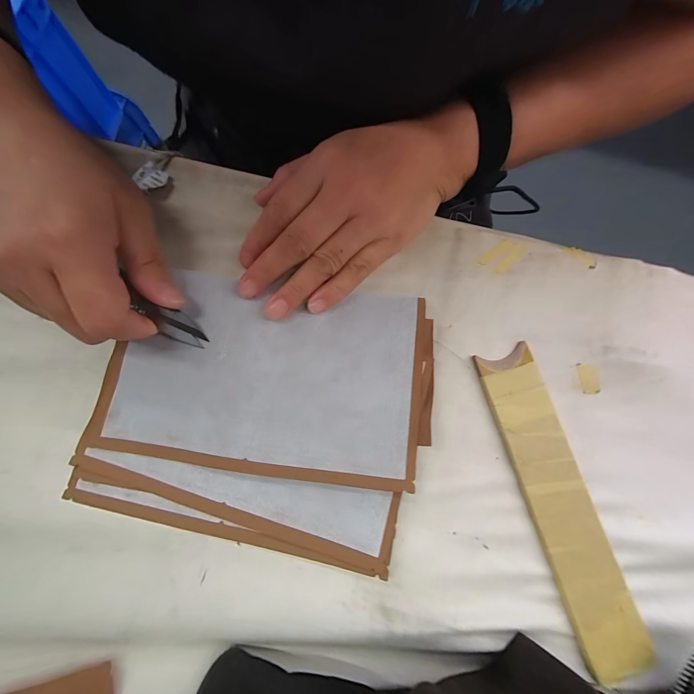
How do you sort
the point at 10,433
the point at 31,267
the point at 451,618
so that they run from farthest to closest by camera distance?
the point at 10,433, the point at 451,618, the point at 31,267

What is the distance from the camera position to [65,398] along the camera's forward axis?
188 millimetres

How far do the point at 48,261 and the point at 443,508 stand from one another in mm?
231

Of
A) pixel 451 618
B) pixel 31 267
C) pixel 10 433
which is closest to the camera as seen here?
pixel 31 267

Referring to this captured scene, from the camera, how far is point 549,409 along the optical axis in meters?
0.18

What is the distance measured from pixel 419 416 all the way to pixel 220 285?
0.15 metres

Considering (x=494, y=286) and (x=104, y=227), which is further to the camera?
(x=494, y=286)

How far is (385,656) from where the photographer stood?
15.7cm

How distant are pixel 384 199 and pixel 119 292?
150 mm

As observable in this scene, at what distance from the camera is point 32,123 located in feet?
0.46

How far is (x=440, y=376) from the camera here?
185mm

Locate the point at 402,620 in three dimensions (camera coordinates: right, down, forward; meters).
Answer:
(0.029, 0.144, 0.158)

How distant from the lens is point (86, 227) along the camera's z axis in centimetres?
14.0

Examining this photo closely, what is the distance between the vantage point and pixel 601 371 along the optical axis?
7.34 inches

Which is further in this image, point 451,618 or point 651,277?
point 651,277

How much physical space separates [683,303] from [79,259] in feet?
1.14

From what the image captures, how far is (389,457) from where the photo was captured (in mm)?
170

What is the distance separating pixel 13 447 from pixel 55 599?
91mm

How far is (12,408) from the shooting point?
0.19 m

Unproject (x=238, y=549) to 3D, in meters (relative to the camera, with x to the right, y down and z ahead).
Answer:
(-0.061, 0.113, 0.167)

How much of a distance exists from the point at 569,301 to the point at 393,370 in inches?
4.89

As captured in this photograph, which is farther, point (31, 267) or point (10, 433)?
point (10, 433)

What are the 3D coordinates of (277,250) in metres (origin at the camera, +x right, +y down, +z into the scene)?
(-0.040, -0.056, 0.176)
